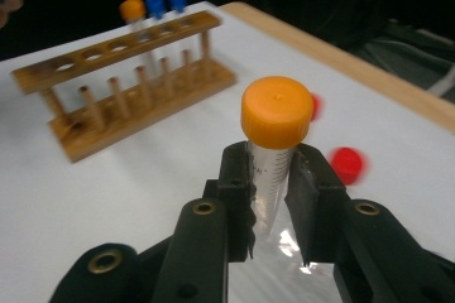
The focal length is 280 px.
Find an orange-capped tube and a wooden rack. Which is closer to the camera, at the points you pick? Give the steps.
Orange-capped tube: pixel (277, 104), depth ≈ 6.2 cm
Wooden rack: pixel (111, 118), depth ≈ 33.2 cm
Comparison: 6.2 < 33.2
Answer: orange-capped tube
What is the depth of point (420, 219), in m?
0.271
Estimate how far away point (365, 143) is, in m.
0.338
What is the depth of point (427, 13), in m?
1.797
